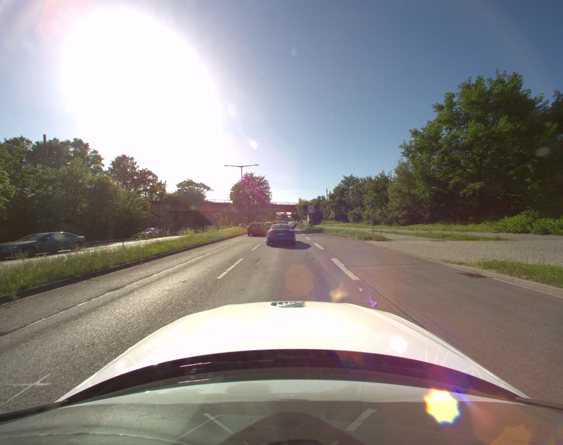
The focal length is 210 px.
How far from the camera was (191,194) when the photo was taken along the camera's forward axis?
59663mm

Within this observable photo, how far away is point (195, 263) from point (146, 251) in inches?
115

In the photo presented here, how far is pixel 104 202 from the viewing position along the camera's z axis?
28276 mm

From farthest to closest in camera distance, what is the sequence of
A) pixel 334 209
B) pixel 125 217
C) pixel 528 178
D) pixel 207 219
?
pixel 207 219 > pixel 334 209 > pixel 125 217 > pixel 528 178

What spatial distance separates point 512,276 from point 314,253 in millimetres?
6370

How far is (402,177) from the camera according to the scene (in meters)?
22.6

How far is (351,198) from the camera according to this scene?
6095 centimetres

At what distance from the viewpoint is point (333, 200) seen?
59.7 m

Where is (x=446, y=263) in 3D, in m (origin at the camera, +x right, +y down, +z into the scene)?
(5.44, 1.40, 7.10)

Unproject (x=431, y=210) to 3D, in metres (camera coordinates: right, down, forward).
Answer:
(14.32, -1.01, 20.64)

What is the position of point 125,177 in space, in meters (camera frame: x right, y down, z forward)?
(-43.86, -11.83, 57.86)

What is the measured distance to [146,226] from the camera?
127ft

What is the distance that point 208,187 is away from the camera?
71018 millimetres

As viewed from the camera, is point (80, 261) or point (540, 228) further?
point (540, 228)

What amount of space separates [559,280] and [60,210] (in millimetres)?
37925

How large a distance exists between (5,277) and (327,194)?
59.0 m

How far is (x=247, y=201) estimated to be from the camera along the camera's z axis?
4063 centimetres

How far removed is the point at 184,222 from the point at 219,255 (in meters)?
44.2

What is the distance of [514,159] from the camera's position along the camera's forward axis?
1466 cm

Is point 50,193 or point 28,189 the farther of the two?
point 50,193

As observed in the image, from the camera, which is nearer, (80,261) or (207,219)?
(80,261)

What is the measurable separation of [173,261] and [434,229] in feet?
63.7

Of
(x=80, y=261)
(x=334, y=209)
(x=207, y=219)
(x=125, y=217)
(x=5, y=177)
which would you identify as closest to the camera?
(x=80, y=261)
